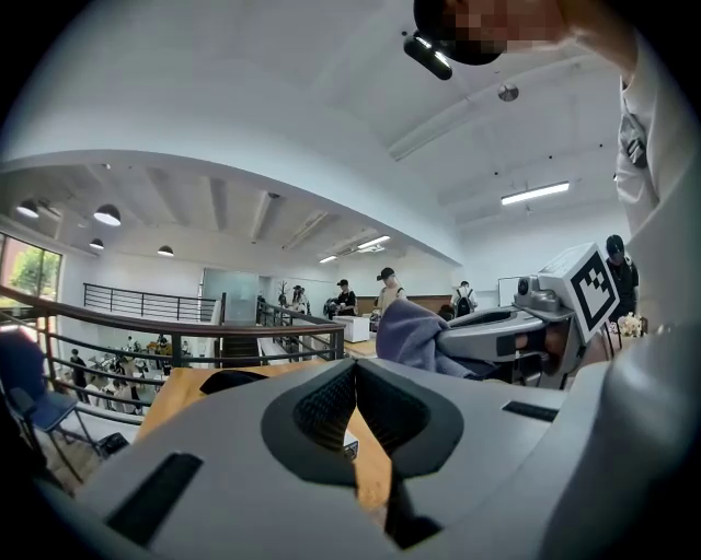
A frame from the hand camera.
In terms of depth, which comes first from the camera: the spot at pixel x=261, y=139 or the spot at pixel x=417, y=381?
A) the spot at pixel x=417, y=381 B) the spot at pixel x=261, y=139

A) the spot at pixel x=417, y=381

From this vantage point, how far off is the spot at pixel x=355, y=141?
A) 1.77 metres B) 0.91 metres C) 0.46 metres D) 0.24 metres

A) 1.77 metres

How far is the spot at pixel x=455, y=228 from where the picture was taken?
A) 3.51 metres B) 5.09 metres C) 1.67 metres D) 2.42 metres

A) 3.51 metres

camera to the spot at pixel x=202, y=268 longer than camera to the spot at pixel x=252, y=191?
A) Yes B) No

A) Yes

What's the depth of the spot at pixel x=275, y=236 in this frame?
A) 3.56 metres B) 5.34 metres C) 8.00 metres

B) 5.34 metres

How distant is the spot at pixel x=355, y=141 from the spot at pixel x=275, y=236?
A) 4.48 metres B) 8.86 metres C) 17.53 metres

A) 4.48 metres

